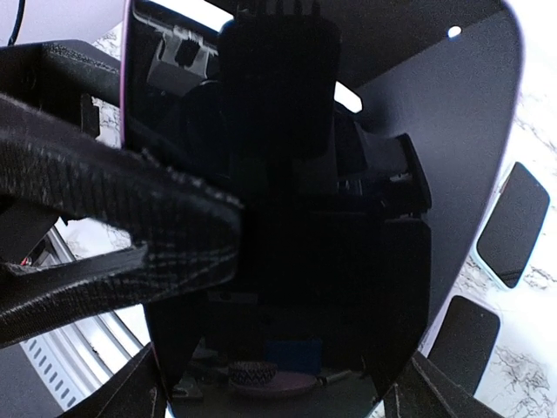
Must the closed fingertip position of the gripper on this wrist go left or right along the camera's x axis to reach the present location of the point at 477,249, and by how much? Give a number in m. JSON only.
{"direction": "right", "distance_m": 0.198}

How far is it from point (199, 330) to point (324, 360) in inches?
1.39

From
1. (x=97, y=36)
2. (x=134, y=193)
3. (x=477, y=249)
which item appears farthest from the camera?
(x=97, y=36)

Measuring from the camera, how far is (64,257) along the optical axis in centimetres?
26.6

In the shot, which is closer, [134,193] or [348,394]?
[134,193]

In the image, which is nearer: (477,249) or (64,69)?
(64,69)

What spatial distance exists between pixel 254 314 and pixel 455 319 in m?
0.23

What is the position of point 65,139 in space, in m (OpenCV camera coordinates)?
(-0.031, -0.010, 0.037)

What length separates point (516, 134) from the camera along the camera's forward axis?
0.991 ft

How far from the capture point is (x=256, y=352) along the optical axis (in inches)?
2.93

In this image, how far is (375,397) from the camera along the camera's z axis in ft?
0.28

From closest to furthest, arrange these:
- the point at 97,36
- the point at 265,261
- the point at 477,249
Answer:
the point at 265,261 → the point at 477,249 → the point at 97,36

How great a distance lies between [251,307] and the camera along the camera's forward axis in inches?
2.74

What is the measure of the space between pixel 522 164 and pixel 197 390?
1.289 feet

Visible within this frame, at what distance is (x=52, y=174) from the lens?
36 millimetres

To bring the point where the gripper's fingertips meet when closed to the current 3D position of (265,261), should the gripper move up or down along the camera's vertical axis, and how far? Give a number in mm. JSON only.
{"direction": "up", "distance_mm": 40}

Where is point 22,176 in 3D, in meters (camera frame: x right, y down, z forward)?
(-0.038, -0.005, 0.035)

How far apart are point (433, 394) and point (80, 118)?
5.24 inches

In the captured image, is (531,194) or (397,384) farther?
(531,194)

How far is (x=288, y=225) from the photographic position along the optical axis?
63 mm

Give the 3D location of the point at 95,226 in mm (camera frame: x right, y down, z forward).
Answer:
(-184, 21, 277)

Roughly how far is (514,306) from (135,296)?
342 mm

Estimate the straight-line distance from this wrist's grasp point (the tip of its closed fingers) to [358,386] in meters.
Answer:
0.03

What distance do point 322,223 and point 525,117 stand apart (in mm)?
456

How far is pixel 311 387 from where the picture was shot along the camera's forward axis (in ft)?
0.26

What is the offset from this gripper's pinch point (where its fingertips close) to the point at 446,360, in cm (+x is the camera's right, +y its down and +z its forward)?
(15.1, 8.2, 11.3)

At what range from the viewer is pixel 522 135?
302mm
